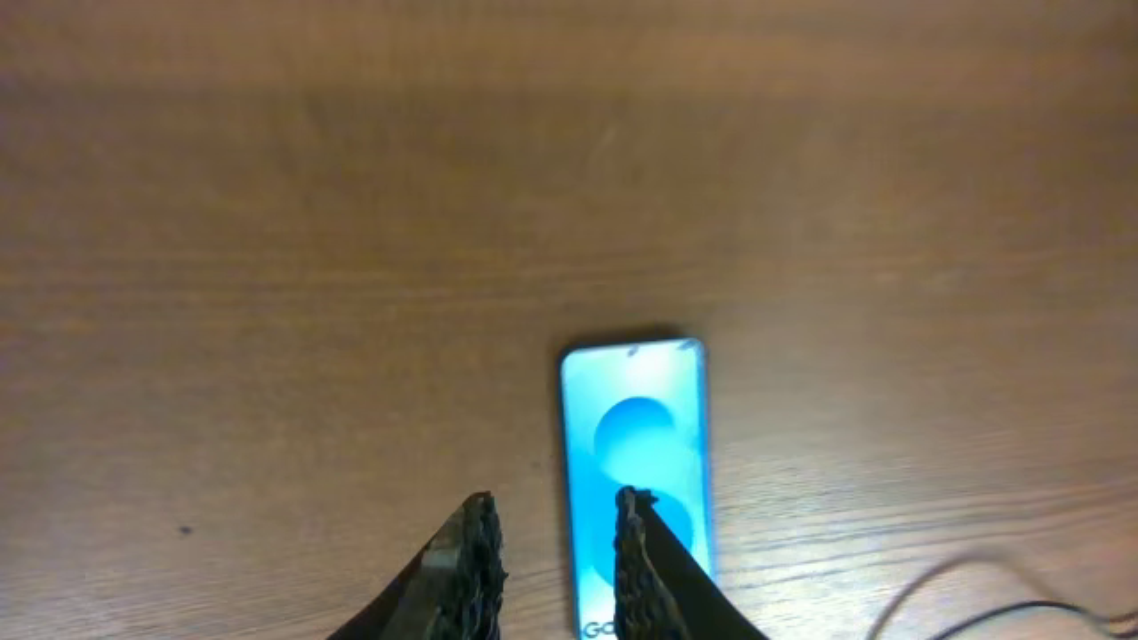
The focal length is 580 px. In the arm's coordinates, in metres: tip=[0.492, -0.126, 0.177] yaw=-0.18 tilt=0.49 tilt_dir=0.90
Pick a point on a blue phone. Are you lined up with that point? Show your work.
Blue phone: at (633, 388)
Where the gripper would land: (473, 380)
Error right in the image ~ 0.078 m
Error up in the image ~ -0.004 m
Image right, in the arm's axes = (cos(yaw), sin(yaw)) = (cos(-0.18), sin(-0.18)) = (0.984, -0.179)
Image up, in the arm's axes = (-sin(yaw), cos(yaw)) = (0.179, 0.984)
Move = error right * image right + error up * image up = 0.078 * (0.984, -0.179) + (-0.004) * (0.179, 0.984) = (0.076, -0.018) m
Target = tip + move = (0.492, -0.126) + (0.076, -0.018) = (0.568, -0.144) m
Length of the move = sqrt(0.076**2 + (-0.018)**2) = 0.078 m
Lined up (within 0.02 m)? 0.078 >= 0.02, so no
